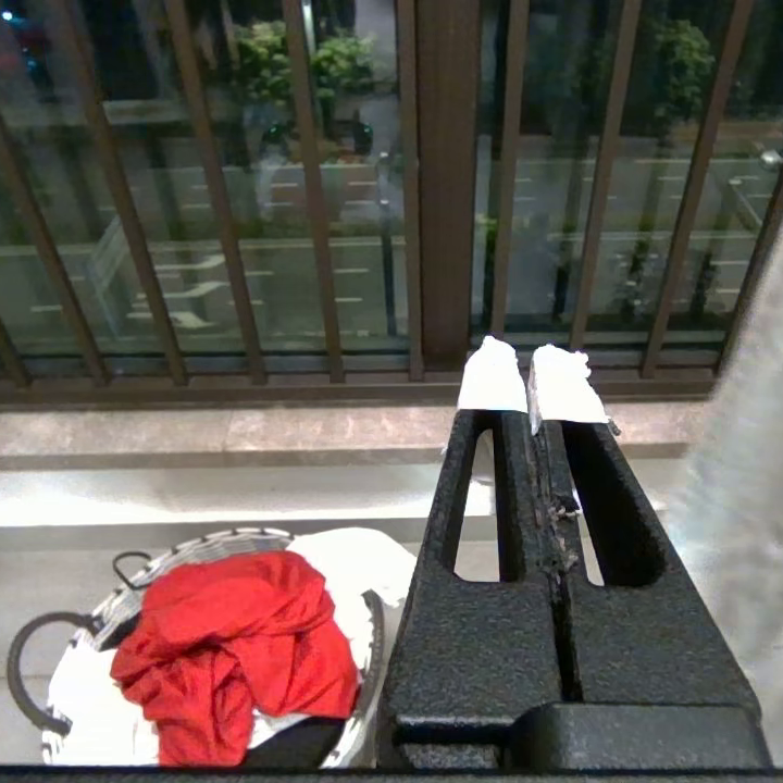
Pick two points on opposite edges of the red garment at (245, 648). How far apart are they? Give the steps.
Actual size: about 21.8 cm
Edges: (130, 698), (332, 611)
Apparent size = sqrt((332 - 130)^2 + (698 - 611)^2) = 220 px
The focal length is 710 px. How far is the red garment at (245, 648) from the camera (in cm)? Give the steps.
Depth = focal length * actual size / apparent size = 710 * 21.8 / 220 = 70.4 cm
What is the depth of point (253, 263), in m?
1.01
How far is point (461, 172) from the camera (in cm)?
89.8
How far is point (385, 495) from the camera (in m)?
1.23
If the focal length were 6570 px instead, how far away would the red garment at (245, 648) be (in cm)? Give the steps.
Depth = focal length * actual size / apparent size = 6570 * 21.8 / 220 = 651.0 cm
